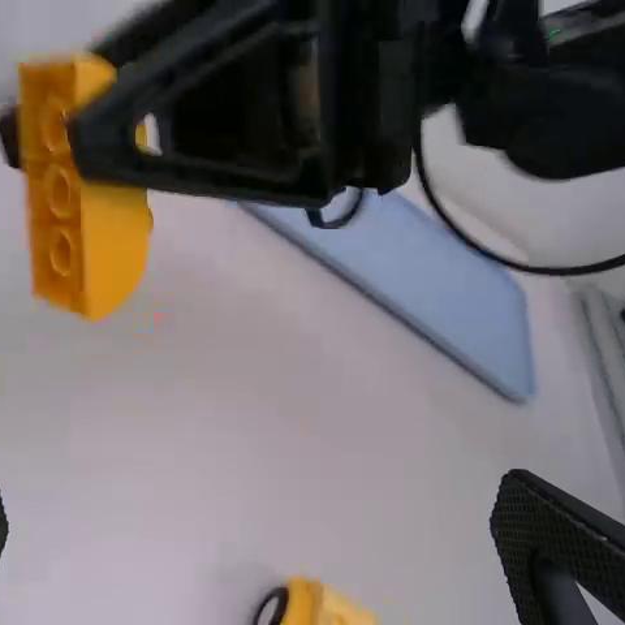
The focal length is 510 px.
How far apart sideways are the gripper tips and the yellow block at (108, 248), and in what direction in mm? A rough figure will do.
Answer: 38 left
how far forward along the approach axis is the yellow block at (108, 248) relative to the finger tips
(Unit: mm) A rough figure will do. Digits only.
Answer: 60
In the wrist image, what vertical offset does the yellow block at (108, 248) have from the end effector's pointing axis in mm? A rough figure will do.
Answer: 29 up
